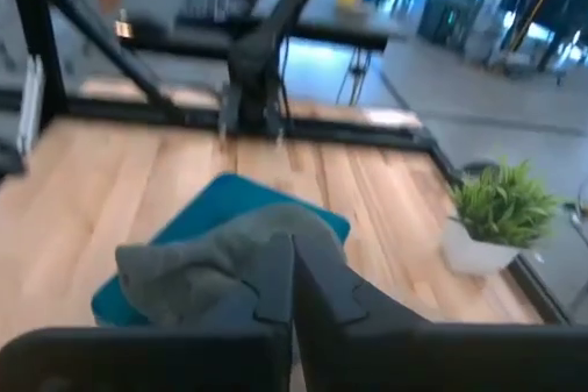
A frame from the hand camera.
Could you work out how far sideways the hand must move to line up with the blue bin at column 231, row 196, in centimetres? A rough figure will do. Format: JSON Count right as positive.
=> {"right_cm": -4}
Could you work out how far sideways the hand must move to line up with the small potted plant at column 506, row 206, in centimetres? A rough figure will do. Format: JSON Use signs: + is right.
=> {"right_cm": 28}
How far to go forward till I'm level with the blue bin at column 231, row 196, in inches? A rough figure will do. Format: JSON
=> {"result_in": 14}
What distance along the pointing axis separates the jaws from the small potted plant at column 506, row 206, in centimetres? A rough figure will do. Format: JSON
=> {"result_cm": 31}
